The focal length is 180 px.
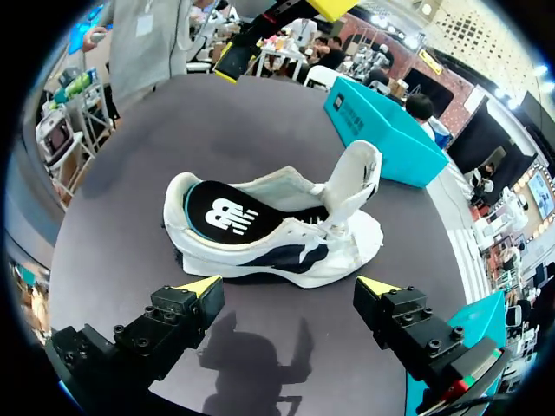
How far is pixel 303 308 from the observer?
21.4cm

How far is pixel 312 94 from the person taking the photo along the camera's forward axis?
2.138 feet

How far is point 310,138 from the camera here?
0.43 m

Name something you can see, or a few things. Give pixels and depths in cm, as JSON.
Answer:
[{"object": "white logo", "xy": [221, 212], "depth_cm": 16.2}]

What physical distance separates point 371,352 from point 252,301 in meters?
0.20

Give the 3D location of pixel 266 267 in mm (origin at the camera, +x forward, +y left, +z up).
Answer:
(201, 26, -62)

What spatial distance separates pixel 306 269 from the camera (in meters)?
0.20

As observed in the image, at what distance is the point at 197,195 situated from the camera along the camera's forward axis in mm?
147

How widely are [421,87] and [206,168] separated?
6702mm

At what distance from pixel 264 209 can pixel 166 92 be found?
629mm

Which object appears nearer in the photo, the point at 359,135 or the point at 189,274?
the point at 189,274

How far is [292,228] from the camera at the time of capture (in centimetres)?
14.6

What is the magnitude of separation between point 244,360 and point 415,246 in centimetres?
39.3

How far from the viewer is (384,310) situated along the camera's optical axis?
66 millimetres

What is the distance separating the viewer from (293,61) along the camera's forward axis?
6.751ft

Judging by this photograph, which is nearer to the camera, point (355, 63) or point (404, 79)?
point (355, 63)

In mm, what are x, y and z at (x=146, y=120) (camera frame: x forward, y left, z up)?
(325, 378, 247)
